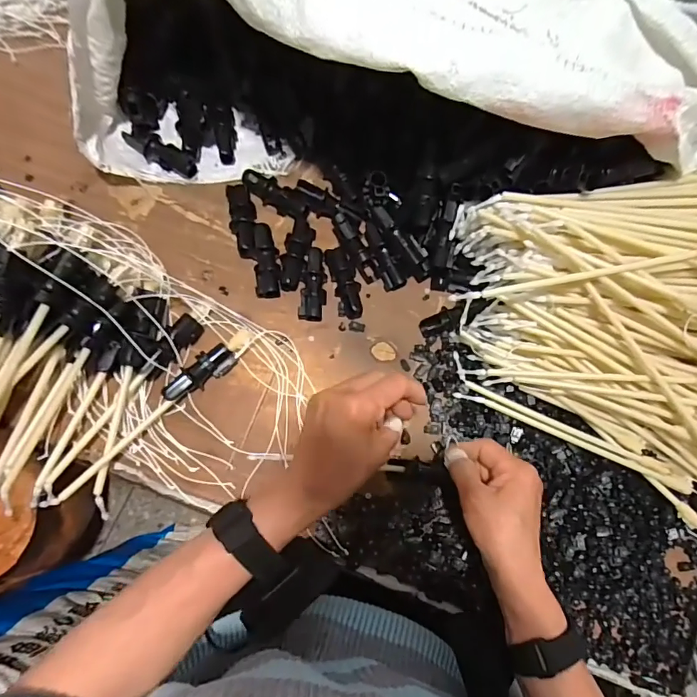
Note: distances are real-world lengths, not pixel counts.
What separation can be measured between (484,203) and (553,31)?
0.386 feet

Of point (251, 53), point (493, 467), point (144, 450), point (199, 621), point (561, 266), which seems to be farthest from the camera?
point (251, 53)

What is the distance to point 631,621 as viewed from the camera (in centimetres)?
35.5

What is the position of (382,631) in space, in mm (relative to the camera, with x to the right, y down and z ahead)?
(29, 239, 352)

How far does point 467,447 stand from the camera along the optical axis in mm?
363

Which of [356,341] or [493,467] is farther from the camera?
[356,341]

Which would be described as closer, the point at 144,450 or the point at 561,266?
the point at 561,266

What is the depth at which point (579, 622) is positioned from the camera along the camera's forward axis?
0.356 meters

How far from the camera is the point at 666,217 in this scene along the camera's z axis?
37.3cm

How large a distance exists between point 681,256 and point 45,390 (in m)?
0.534

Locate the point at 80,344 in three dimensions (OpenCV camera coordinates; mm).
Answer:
(-211, 3, 407)

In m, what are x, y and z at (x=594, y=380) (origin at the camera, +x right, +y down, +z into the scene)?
(0.227, 0.030, 0.389)

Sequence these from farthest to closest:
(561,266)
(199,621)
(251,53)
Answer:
1. (251,53)
2. (561,266)
3. (199,621)

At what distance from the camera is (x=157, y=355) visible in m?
0.426

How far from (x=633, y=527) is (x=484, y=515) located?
18.2 cm

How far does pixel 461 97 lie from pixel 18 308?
35.3 cm

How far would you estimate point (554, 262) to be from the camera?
0.379 m

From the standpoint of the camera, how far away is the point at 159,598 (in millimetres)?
282

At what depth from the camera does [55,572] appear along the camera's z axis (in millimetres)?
891

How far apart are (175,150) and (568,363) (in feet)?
1.360

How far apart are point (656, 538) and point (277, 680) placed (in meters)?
0.357

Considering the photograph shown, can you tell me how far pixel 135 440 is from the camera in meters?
0.415
